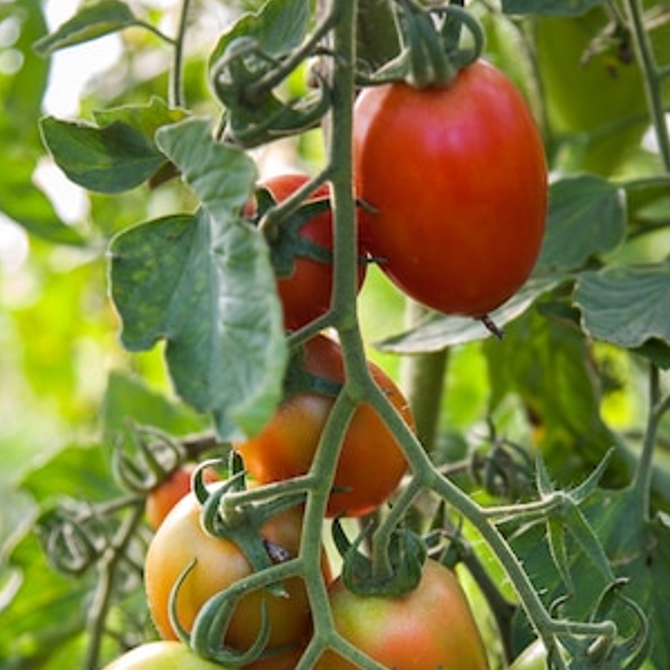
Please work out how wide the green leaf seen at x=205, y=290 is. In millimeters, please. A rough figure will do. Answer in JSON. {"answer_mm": 33}
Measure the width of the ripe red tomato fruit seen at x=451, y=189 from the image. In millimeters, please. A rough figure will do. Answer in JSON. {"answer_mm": 42}
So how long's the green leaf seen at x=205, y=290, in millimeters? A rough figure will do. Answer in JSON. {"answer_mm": 67}
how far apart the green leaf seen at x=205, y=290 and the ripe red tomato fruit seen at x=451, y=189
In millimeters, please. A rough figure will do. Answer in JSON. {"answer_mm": 63}
